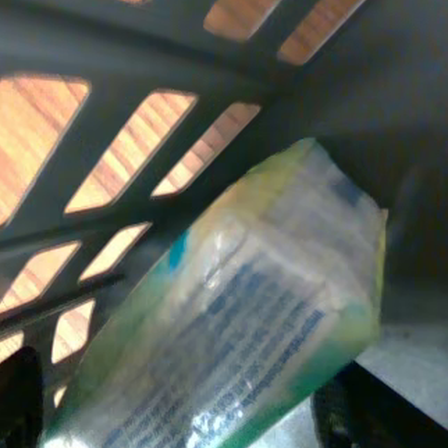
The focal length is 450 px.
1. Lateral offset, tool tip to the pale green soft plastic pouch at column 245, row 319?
11 millimetres right
